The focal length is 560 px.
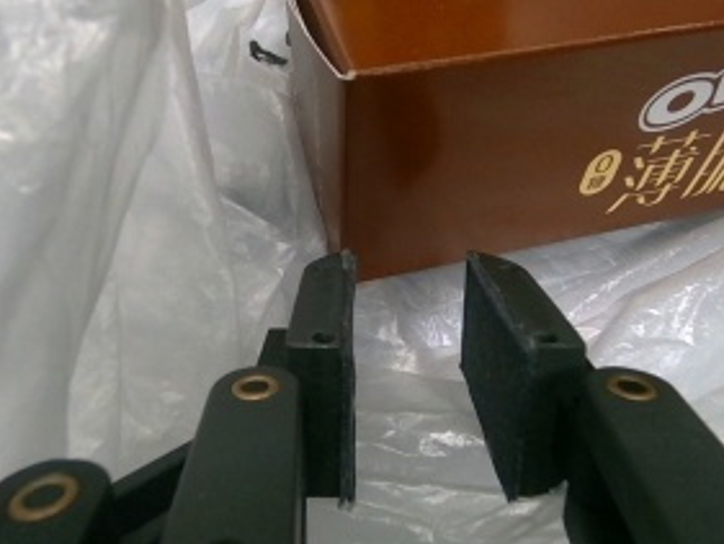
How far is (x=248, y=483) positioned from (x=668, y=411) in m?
0.049

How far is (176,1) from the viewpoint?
0.199 m

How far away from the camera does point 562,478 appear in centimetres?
7.9

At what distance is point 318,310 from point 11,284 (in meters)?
0.095

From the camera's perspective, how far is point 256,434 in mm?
63

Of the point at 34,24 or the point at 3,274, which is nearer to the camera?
the point at 3,274

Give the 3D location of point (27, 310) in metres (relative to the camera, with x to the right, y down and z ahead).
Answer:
(-0.082, 0.010, 0.135)

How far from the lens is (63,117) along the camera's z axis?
6.48 inches

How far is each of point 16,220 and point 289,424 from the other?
11.9 cm

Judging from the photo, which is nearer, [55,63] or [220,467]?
[220,467]

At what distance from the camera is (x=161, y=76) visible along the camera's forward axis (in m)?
0.179

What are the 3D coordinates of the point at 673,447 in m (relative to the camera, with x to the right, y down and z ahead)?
(0.034, 0.019, 0.061)

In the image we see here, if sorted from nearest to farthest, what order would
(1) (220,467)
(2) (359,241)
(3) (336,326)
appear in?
1. (1) (220,467)
2. (3) (336,326)
3. (2) (359,241)

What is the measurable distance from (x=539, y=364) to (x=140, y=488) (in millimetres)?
52

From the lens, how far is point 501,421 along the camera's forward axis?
85mm

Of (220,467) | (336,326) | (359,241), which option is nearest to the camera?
(220,467)

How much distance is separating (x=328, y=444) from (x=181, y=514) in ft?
0.094

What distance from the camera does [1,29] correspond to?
0.183 m

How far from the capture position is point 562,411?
76 mm

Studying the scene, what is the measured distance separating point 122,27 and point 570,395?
18.6 cm

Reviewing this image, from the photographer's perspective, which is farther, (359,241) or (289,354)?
(359,241)

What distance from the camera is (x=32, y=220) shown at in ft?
0.478

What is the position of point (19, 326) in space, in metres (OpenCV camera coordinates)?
(-0.083, 0.013, 0.133)
